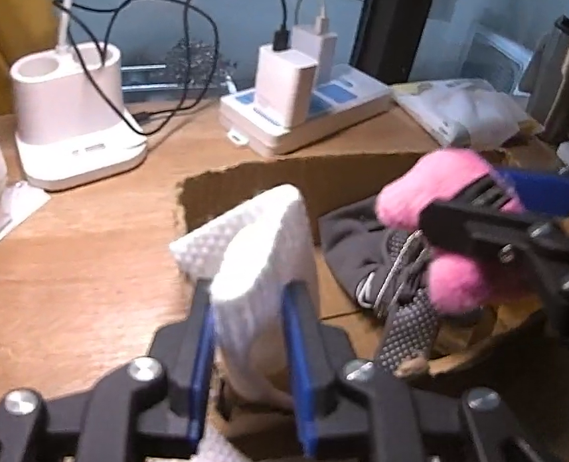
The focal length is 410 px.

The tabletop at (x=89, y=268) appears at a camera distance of 22.8 centimetres.
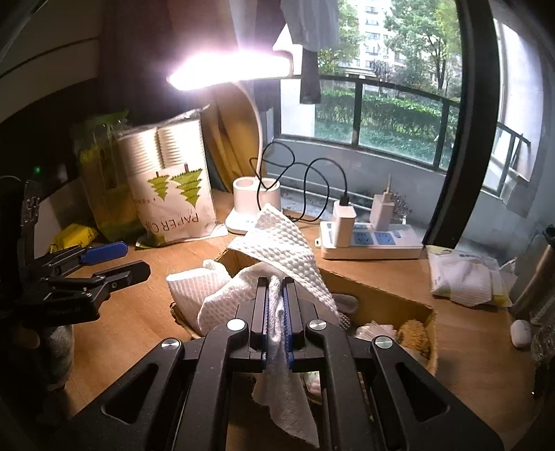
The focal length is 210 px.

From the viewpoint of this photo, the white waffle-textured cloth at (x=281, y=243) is 14.0 centimetres away.
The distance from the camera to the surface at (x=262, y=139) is 35.3 centimetres.
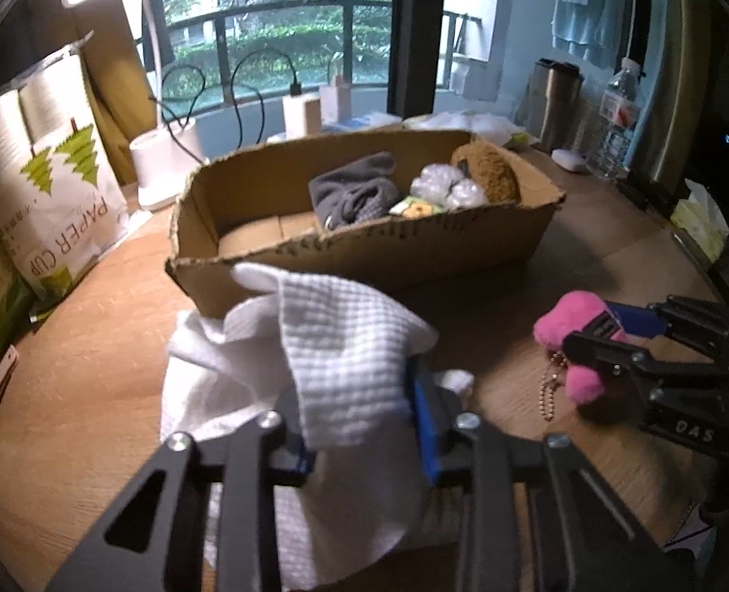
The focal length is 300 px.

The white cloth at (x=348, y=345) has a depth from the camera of 10.0 centimetres.
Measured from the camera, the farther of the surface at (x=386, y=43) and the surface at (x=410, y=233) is the surface at (x=386, y=43).
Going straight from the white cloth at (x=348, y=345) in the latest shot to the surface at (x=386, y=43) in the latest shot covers 60.1 centimetres.
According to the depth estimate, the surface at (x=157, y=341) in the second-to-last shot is 21.6 centimetres from the camera.
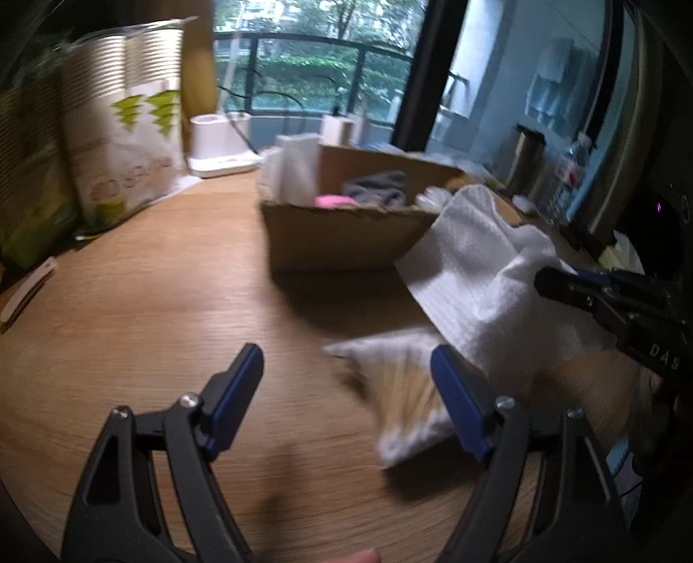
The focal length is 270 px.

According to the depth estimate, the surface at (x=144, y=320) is 15.0 centimetres from the camera.
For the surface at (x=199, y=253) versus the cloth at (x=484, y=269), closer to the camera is the cloth at (x=484, y=269).
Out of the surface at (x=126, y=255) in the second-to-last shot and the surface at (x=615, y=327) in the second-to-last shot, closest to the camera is the surface at (x=615, y=327) in the second-to-last shot.
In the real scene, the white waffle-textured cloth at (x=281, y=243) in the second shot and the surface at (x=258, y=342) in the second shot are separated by 7.5 centimetres, point to point.
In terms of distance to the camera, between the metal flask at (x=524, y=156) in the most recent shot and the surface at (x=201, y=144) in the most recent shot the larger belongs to the metal flask at (x=524, y=156) in the most recent shot.
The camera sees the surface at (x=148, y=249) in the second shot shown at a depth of 35.4 centimetres.
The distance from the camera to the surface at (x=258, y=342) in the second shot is 7.4 centimetres.
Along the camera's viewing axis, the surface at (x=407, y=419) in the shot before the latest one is 9.4 centimetres out.
